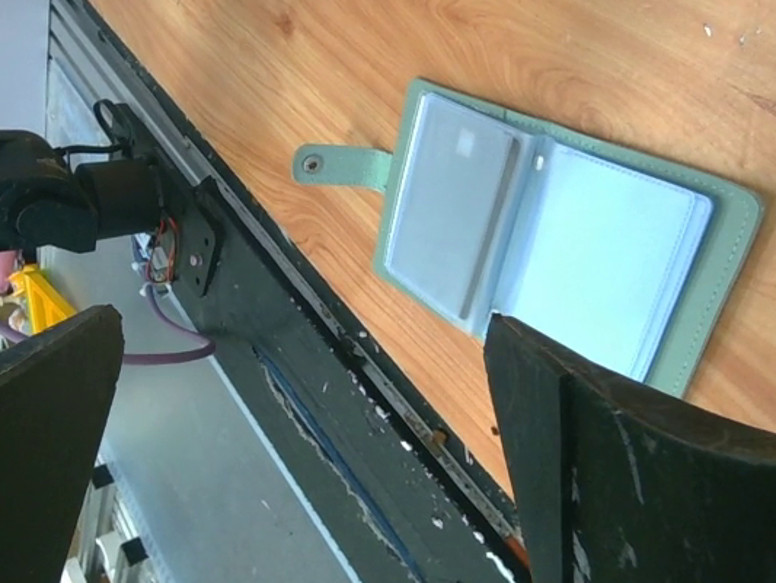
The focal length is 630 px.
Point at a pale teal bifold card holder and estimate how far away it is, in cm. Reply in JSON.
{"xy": [552, 229], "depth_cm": 24.5}
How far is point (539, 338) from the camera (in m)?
0.118
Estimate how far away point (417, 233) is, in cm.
30.1
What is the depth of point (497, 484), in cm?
30.8
